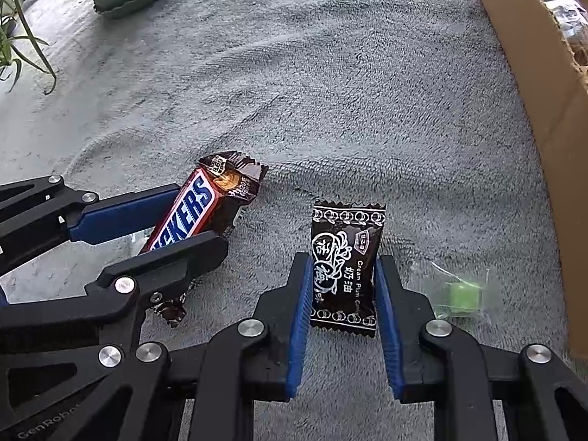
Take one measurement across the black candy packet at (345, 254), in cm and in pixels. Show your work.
Real size ≈ 4.9 cm
Endpoints: (339, 330), (349, 205)
Size in the image = √((349 - 339)² + (330 - 205)²) = 125 px
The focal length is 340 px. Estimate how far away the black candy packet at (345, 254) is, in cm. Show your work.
Distance = focal length · real size / size in the image = 340 · 4.9 / 125 = 13.3 cm
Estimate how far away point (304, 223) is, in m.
0.149
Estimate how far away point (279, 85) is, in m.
0.179
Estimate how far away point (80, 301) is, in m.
0.077
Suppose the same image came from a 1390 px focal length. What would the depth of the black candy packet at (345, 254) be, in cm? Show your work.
Distance = focal length · real size / size in the image = 1390 · 4.9 / 125 = 54.5 cm
